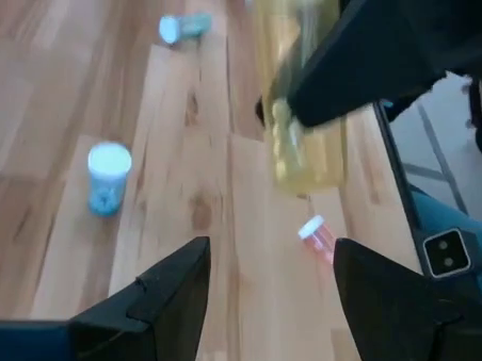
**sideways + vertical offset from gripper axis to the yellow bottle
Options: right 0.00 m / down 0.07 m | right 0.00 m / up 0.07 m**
right 0.00 m / up 0.07 m

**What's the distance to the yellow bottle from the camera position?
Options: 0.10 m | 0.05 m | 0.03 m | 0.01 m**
0.10 m

